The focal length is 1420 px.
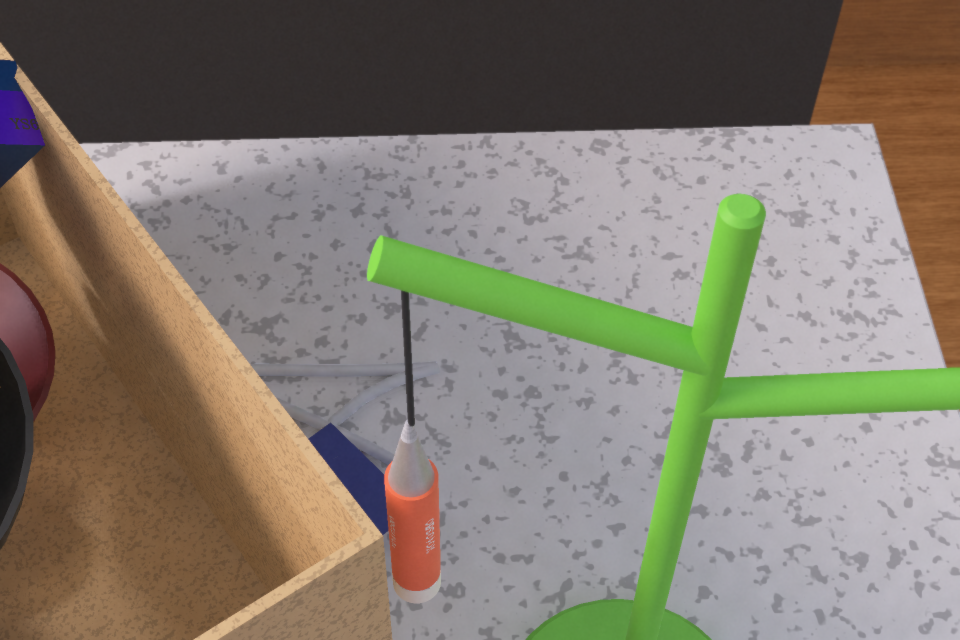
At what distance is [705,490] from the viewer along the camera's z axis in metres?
0.742

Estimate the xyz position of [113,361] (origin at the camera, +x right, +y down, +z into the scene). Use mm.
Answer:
(-197, 22, 762)

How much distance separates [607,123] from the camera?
3.559 feet

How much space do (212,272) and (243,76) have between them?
25.1 cm

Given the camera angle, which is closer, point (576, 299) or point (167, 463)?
point (576, 299)

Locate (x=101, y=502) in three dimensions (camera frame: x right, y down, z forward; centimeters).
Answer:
(-19.5, 9.4, 73.1)

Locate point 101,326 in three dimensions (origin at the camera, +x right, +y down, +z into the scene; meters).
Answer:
(-0.197, 0.003, 0.739)

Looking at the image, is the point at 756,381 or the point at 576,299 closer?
the point at 576,299

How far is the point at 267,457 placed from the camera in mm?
549

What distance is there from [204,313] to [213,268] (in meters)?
0.303

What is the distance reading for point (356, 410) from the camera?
30.19 inches

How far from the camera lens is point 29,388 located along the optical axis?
25.52 inches

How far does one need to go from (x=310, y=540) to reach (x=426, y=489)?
85 millimetres

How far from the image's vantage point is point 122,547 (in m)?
0.715

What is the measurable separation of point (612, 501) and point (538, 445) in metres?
0.051

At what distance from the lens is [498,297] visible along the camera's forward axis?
0.406 m

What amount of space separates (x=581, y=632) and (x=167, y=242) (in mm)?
345

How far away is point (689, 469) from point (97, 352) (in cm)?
42.3

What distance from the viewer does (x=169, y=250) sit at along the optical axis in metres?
0.837

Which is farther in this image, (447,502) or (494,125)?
(494,125)

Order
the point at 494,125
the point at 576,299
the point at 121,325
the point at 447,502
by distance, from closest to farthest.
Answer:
the point at 576,299, the point at 121,325, the point at 447,502, the point at 494,125

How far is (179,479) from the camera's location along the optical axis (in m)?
0.739

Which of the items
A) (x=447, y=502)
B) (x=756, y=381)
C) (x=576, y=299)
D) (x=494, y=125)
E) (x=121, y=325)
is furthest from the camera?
(x=494, y=125)
